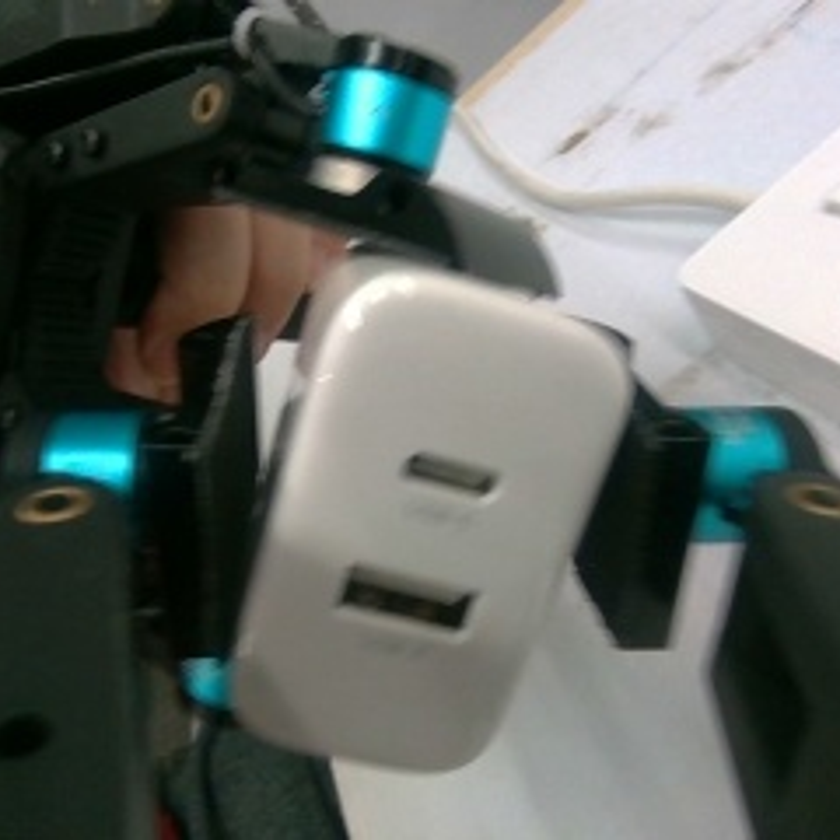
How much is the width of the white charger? 3.4 cm
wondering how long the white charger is 5.7 cm
